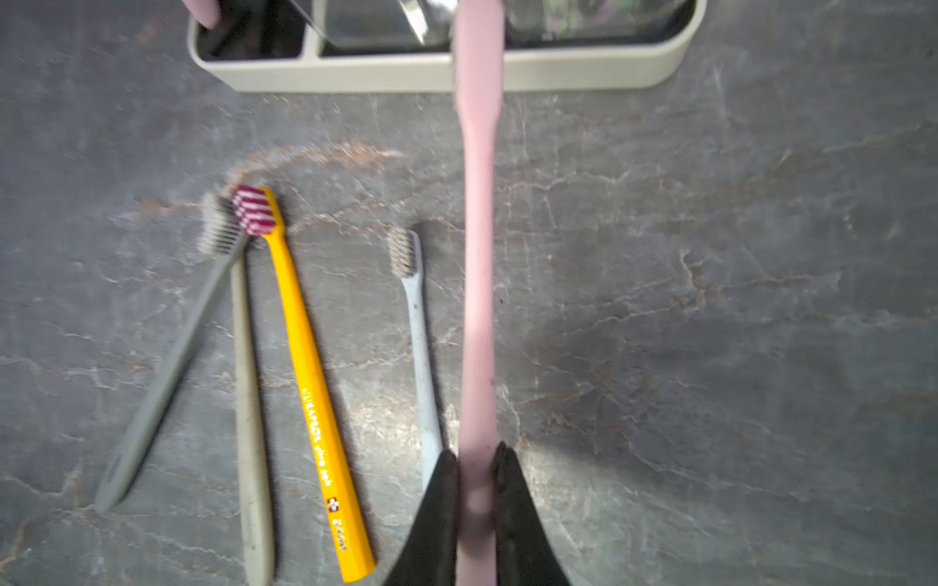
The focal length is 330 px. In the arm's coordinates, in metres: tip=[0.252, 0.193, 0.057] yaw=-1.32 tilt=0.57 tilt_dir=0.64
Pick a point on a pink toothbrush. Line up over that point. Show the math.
Pink toothbrush: at (477, 284)
Spot straight below the gripper: (473, 472)
Offset right in the image ~ 0.003 m
Offset up in the image ~ 0.051 m
Image right, in the arm's axes = (cos(yaw), sin(yaw)) = (cos(-1.32), sin(-1.32)) = (0.248, -0.969)
Image up, in the arm's axes = (-sin(yaw), cos(yaw)) = (0.969, 0.248)
Move = offset right * image right + offset up * image up = 0.003 * (0.248, -0.969) + 0.051 * (0.969, 0.248) = (0.050, 0.010) m
Goal = tip + move = (0.252, 0.193) + (0.050, 0.010) = (0.302, 0.203) m
Length of the move = sqrt(0.050**2 + 0.010**2) = 0.051 m
Already lined up (within 0.02 m)? 0.051 >= 0.02, so no
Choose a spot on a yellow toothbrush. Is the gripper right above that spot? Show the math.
Yellow toothbrush: at (304, 365)
Spot straight below the gripper: (473, 472)
Offset right in the image ~ -0.091 m
Offset up in the image ~ 0.018 m
Image right, in the arm's axes = (cos(yaw), sin(yaw)) = (cos(-1.32), sin(-1.32)) = (0.248, -0.969)
Image up, in the arm's axes = (-sin(yaw), cos(yaw)) = (0.969, 0.248)
Move = offset right * image right + offset up * image up = -0.091 * (0.248, -0.969) + 0.018 * (0.969, 0.248) = (-0.005, 0.093) m
Goal = tip + move = (0.252, 0.193) + (-0.005, 0.093) = (0.247, 0.286) m
Length of the move = sqrt((-0.005)**2 + 0.093**2) = 0.093 m
Lined up (within 0.02 m)? 0.093 >= 0.02, so no
